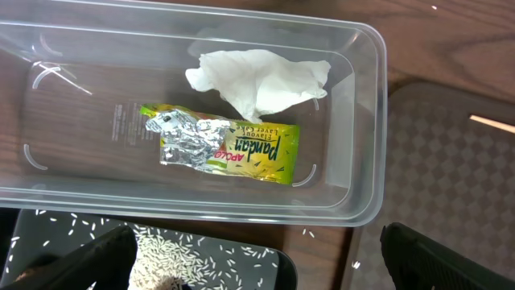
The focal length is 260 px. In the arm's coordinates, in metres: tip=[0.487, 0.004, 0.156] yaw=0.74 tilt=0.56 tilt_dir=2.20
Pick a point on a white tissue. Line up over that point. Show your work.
White tissue: pixel (263, 83)
Going straight down, the gripper lands at: (250, 211)
Gap right in the picture ≈ 0.010 m
Gap up in the picture ≈ 0.094 m
Picture right, in the arm's axes = (cos(yaw), sin(yaw)) = (cos(0.74), sin(0.74)) = (0.738, 0.674)
Picture up, in the arm's axes = (-sin(yaw), cos(yaw)) = (-0.674, 0.738)
Move = gap right * picture right + gap up * picture up = 0.010 * (0.738, 0.674) + 0.094 * (-0.674, 0.738) = (-0.056, 0.076) m
Target = tip + move = (0.487, 0.004) + (-0.056, 0.076) = (0.431, 0.080) m
Length of the move = sqrt((-0.056)^2 + 0.076^2) = 0.094 m
Lined up to begin with (within 0.02 m)? 0.094 >= 0.02, so no
